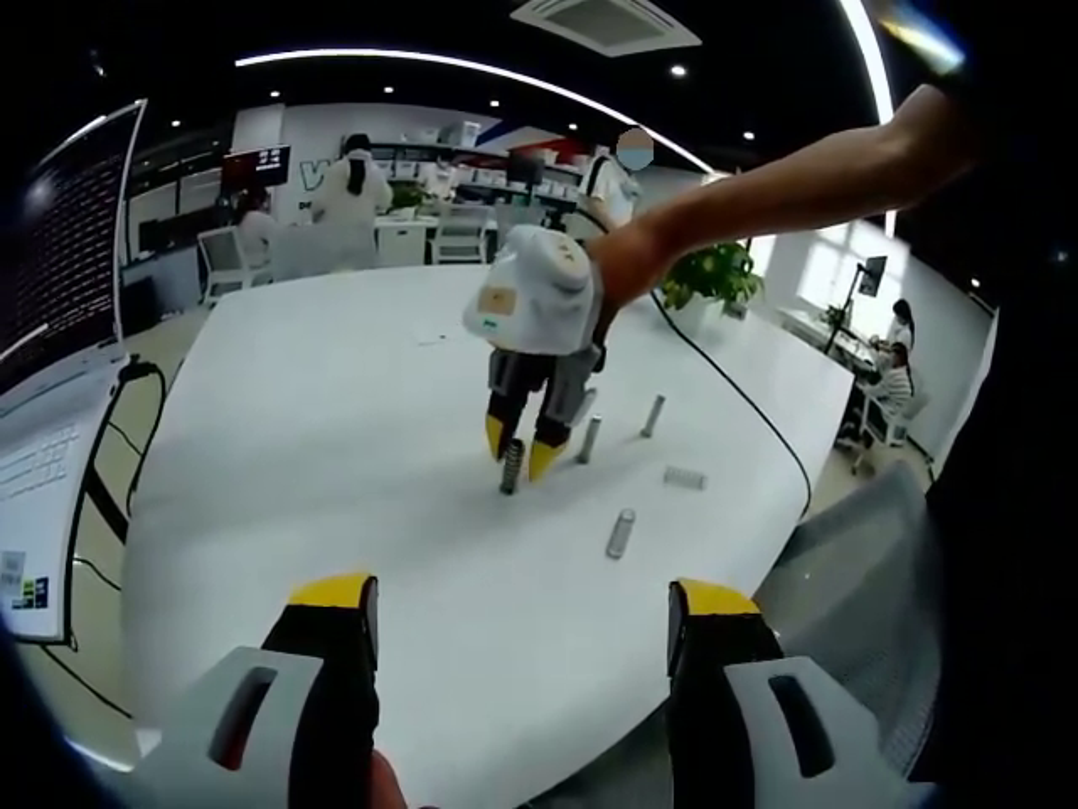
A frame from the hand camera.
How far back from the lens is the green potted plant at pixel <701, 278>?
roughly 76.8 centimeters
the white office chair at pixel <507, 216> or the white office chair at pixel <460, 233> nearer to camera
the white office chair at pixel <507, 216>
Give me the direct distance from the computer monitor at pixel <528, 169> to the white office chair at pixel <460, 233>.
roughly 157.9 centimeters
